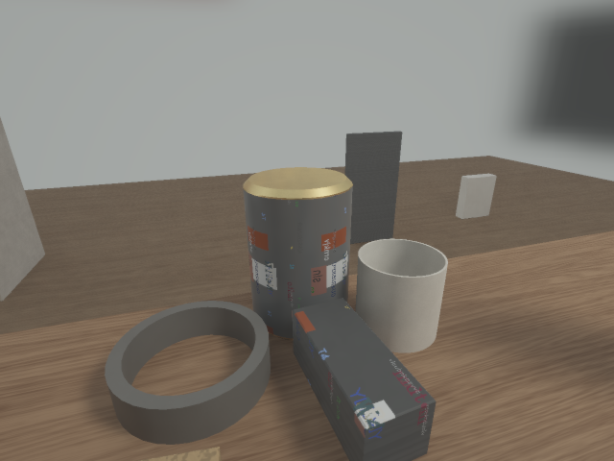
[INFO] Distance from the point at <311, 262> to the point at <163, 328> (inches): 4 in
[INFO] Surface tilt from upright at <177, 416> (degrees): 0°
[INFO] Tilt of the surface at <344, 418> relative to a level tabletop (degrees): 90°
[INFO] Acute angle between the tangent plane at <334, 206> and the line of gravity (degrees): 0°
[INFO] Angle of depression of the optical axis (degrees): 22°
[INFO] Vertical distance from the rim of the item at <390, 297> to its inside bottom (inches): 2 in
